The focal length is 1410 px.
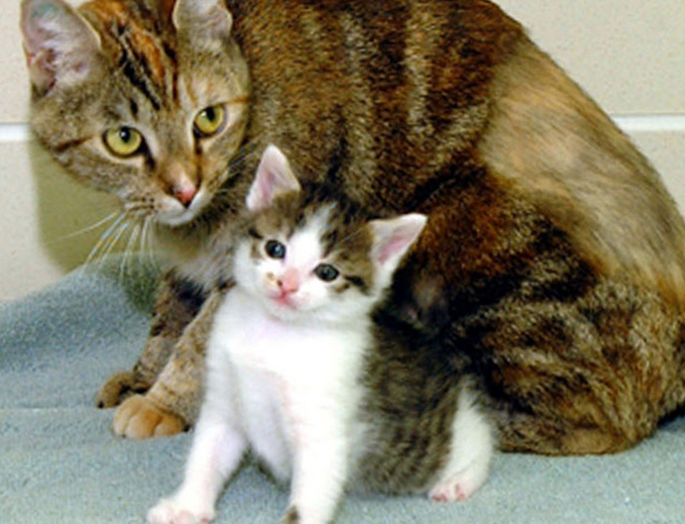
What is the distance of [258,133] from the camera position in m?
2.67

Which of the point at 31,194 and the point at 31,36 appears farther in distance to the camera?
the point at 31,194

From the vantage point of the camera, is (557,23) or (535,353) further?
(557,23)

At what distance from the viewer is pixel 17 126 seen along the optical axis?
3.51 meters

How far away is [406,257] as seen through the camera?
2642mm

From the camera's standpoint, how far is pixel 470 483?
7.86 feet

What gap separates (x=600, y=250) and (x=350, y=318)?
55cm

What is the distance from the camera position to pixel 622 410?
256cm

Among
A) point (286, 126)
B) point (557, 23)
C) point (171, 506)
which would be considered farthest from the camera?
point (557, 23)

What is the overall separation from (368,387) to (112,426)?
668mm

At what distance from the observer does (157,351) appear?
3008 millimetres

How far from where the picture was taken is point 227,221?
8.79 feet

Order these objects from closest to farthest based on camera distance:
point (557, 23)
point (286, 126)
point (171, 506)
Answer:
point (171, 506) → point (286, 126) → point (557, 23)

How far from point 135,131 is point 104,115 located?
0.06 m

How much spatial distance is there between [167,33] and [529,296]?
824mm

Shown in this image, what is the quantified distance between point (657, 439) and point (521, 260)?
44 cm

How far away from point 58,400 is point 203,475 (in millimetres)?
802

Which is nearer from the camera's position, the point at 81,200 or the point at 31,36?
the point at 31,36

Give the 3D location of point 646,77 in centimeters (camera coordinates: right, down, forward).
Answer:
(76, -46, 349)

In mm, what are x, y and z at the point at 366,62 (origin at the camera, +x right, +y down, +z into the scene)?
(47, -393, 2778)

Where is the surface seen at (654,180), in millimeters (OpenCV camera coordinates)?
(617, -161, 2763)

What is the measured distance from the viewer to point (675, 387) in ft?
8.51

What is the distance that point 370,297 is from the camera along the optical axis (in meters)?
2.30
